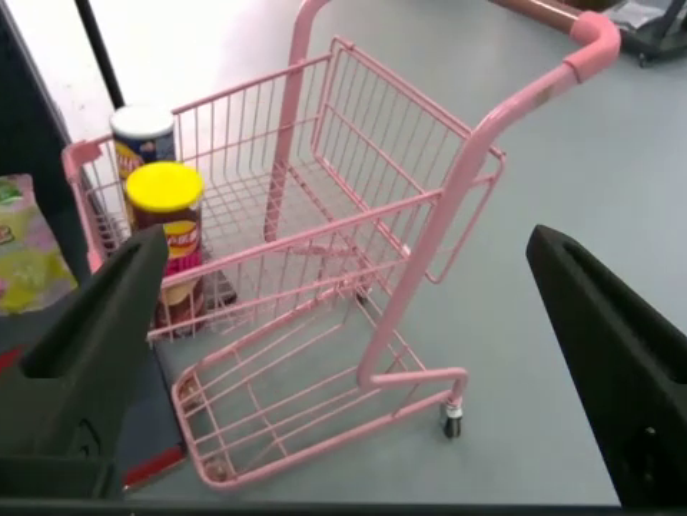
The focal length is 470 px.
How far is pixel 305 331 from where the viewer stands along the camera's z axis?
4.157ft

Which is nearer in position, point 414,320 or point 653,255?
point 414,320

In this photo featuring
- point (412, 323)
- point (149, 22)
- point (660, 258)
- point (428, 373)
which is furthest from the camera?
point (149, 22)

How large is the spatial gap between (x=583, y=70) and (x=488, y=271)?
1.037 meters

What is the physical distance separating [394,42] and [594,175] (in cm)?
144.1

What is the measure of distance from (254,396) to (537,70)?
2351mm

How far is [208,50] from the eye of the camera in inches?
90.22

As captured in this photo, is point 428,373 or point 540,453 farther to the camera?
point 540,453

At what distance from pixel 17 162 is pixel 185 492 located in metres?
0.726

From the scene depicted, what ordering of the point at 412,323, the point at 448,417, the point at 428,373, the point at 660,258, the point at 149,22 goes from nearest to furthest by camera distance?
the point at 428,373
the point at 448,417
the point at 412,323
the point at 660,258
the point at 149,22

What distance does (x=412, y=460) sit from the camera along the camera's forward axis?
3.593 feet

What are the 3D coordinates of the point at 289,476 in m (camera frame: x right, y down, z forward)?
(-0.121, 0.484, 1.041)

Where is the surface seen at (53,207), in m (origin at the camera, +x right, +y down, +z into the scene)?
(-0.541, -0.095, 0.843)

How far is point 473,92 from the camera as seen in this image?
8.062ft

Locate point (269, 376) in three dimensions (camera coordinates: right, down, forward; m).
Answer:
(-0.188, 0.297, 1.176)

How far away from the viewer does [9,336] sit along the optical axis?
66.0cm

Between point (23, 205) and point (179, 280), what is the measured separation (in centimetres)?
32.2

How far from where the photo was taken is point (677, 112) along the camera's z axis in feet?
7.379

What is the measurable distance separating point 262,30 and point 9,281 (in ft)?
7.154

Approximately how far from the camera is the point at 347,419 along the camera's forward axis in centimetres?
112.5

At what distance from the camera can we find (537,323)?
137.7cm

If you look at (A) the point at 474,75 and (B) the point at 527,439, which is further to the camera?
(A) the point at 474,75

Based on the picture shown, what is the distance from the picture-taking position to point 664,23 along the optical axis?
2503mm
